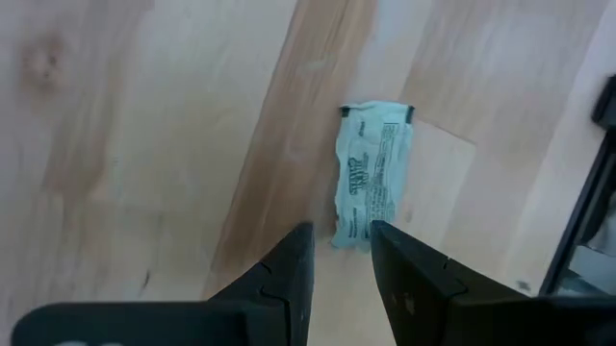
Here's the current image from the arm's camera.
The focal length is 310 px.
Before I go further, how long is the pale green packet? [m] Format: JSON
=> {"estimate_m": 0.054}
